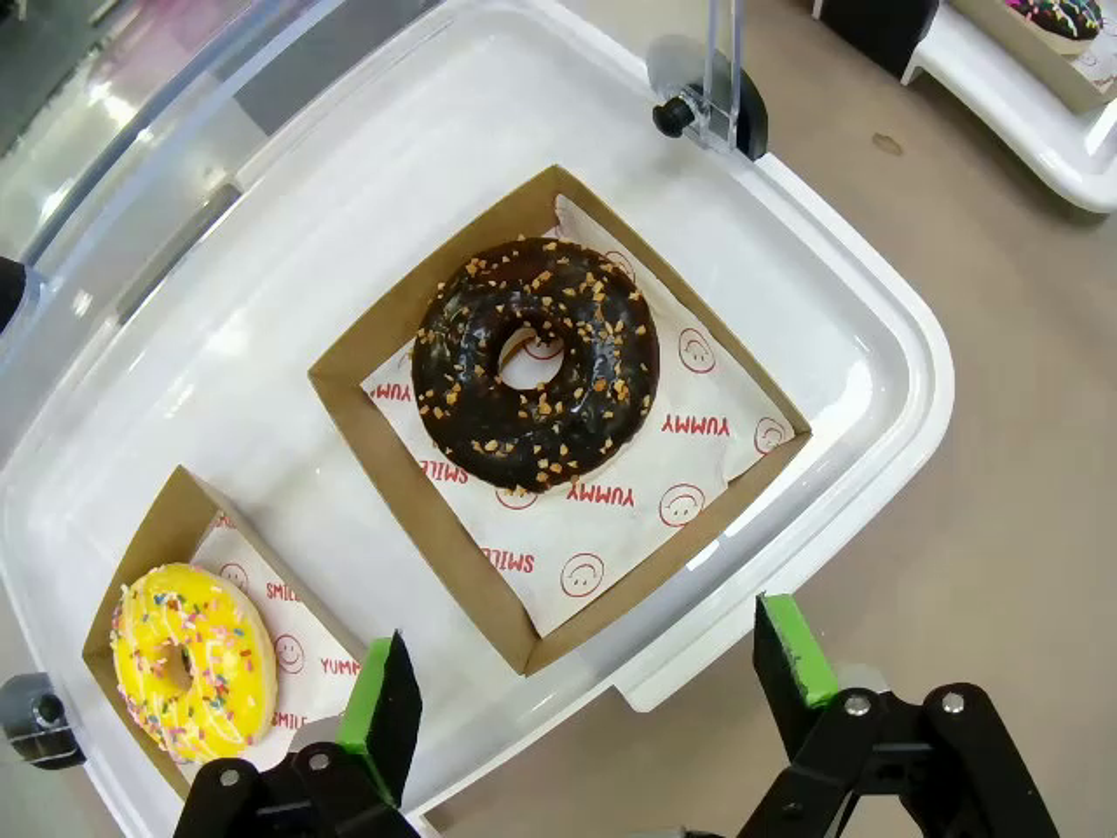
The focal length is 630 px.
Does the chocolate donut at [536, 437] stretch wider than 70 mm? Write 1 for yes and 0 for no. 1
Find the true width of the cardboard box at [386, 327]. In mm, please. The cardboard box at [386, 327]: about 133 mm.
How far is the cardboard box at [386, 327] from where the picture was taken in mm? Roughly 245 mm.
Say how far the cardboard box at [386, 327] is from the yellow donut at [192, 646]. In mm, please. 159 mm
